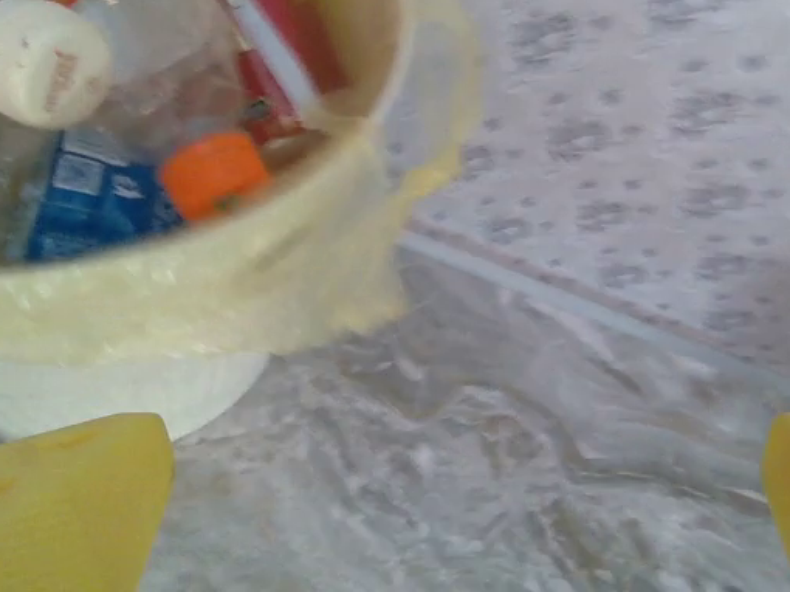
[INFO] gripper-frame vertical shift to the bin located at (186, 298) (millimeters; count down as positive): 23
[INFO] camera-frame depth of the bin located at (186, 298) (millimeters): 174
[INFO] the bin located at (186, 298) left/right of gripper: left
